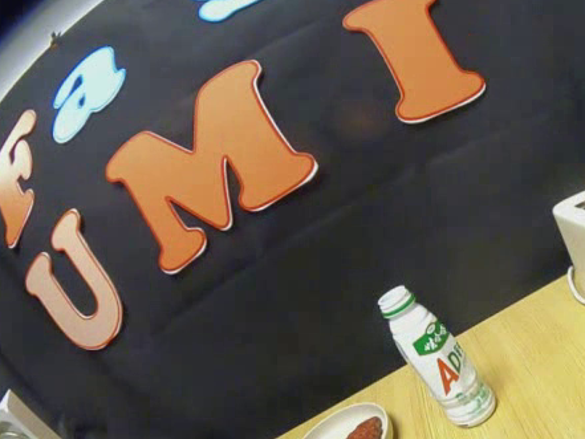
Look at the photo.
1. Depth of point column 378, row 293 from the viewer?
approx. 0.670 m
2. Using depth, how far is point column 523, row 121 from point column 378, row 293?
approx. 0.390 m
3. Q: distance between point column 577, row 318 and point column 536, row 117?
approx. 0.370 m
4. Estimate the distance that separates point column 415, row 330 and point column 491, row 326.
approx. 0.258 m
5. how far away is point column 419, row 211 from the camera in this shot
approx. 0.637 m
